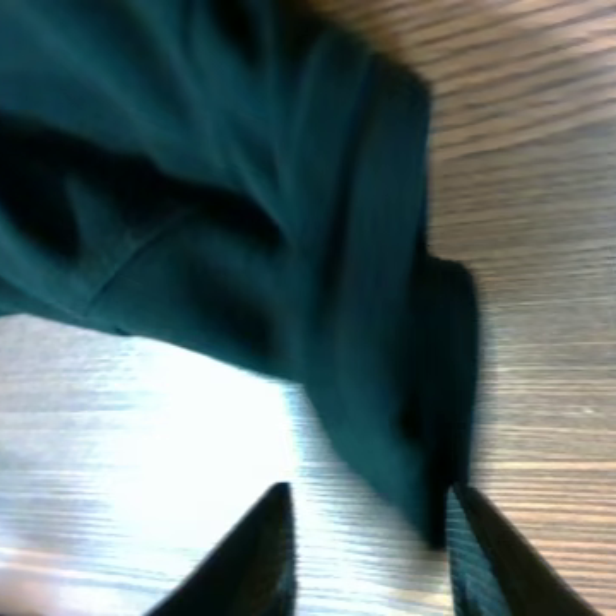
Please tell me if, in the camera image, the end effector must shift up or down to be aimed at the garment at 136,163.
Up
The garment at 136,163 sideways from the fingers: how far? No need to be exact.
7 cm left
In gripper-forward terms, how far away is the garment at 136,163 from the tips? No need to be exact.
9 cm
